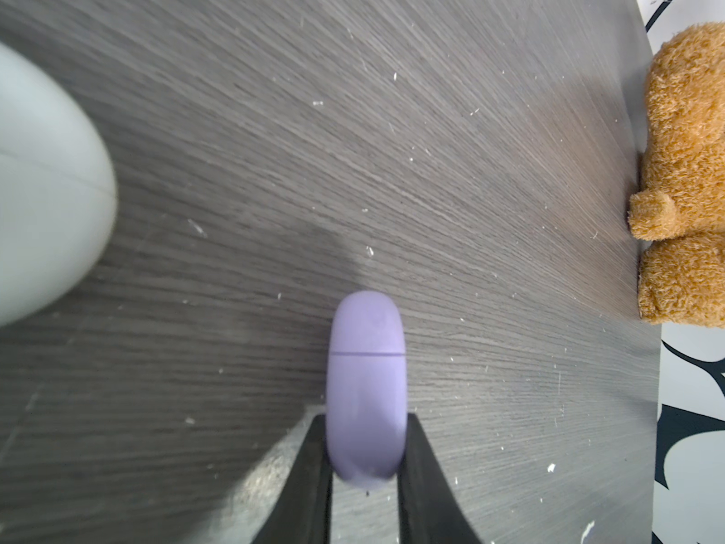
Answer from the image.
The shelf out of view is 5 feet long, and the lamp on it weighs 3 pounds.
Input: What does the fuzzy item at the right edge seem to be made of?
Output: Plush fabric
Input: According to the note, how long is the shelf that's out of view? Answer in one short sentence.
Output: The shelf is 5 feet long.
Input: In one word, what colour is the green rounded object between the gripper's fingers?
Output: Purple
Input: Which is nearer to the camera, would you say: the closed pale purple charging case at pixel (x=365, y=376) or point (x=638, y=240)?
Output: The closed pale purple charging case at pixel (x=365, y=376).
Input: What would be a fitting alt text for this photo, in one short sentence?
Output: A gripper's dark fingers meet a small, smooth purple object above a scuffed grey wood-grain surface.
